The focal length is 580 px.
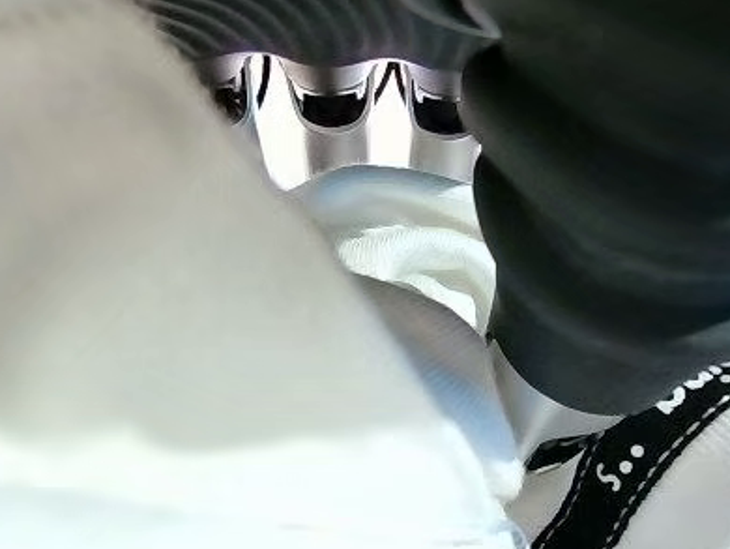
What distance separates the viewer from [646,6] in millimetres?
46

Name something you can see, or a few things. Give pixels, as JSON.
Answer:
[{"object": "black printed band", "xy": [616, 488]}]

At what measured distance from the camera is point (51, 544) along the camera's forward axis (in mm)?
101

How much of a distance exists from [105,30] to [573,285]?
0.10 meters

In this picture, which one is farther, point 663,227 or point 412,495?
point 412,495

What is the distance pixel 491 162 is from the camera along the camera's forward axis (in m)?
0.07

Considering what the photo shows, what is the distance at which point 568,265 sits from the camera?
0.07 meters

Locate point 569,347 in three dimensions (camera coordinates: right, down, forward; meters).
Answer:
(0.028, 0.010, 0.077)

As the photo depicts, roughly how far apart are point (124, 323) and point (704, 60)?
0.339 ft

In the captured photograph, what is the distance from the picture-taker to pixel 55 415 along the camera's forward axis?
0.11 m

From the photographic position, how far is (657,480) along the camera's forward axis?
0.09 meters

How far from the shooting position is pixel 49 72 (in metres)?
0.12

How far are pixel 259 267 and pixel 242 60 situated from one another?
0.117ft

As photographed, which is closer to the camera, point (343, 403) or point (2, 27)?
point (343, 403)

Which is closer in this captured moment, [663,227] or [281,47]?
[663,227]

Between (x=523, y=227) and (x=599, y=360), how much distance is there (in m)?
0.02

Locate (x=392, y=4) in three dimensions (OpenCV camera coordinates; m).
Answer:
(0.004, -0.032, 0.078)

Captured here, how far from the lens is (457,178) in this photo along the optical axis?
0.12 metres
